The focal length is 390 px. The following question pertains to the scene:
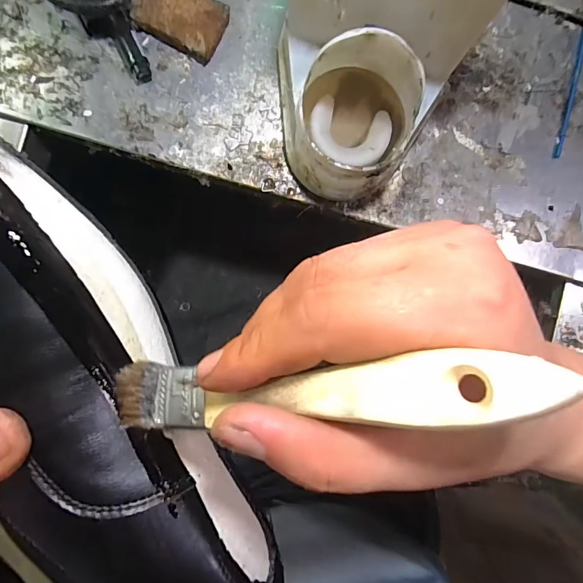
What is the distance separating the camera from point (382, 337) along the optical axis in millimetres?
96

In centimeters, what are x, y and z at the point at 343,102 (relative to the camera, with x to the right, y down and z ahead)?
(4.4, -15.8, 32.3)

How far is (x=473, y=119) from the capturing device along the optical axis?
35.3 centimetres

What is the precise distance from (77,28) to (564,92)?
43.9 centimetres

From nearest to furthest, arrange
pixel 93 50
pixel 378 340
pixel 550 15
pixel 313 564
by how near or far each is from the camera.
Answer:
1. pixel 378 340
2. pixel 313 564
3. pixel 93 50
4. pixel 550 15

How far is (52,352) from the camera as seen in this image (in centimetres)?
14.8

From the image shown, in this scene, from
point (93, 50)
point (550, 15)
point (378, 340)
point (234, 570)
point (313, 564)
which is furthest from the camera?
point (550, 15)

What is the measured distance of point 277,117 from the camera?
0.339 metres

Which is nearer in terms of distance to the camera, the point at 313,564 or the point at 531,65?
the point at 313,564

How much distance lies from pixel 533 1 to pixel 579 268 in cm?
26.0

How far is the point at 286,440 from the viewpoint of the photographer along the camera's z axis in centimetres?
10.7

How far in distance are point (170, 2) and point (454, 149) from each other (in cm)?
27.3

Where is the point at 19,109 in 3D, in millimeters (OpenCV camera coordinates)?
(-222, -150, 323)

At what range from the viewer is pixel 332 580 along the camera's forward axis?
284 mm

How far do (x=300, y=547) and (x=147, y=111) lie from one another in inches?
15.09

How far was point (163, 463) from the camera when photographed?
15.7 cm

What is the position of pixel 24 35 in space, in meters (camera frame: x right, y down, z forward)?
(-0.220, -0.211, 0.324)

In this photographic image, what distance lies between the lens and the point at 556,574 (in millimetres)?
670

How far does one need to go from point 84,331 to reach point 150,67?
271 millimetres

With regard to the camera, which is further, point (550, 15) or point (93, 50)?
point (550, 15)

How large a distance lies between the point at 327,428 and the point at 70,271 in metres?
0.118

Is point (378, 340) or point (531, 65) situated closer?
point (378, 340)

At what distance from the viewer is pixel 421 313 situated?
0.096 m
